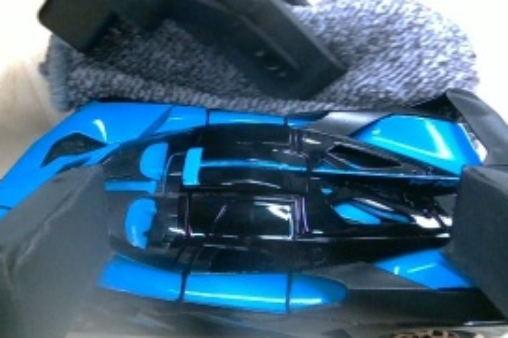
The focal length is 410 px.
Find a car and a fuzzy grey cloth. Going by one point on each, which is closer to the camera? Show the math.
Car: pixel (282, 213), depth ≈ 9.5 cm
Fuzzy grey cloth: pixel (400, 45), depth ≈ 12.8 cm
Compare the depths: 9.5 < 12.8
Answer: car
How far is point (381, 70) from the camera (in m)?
0.13
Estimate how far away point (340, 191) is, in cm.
10.0
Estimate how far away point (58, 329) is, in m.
0.07
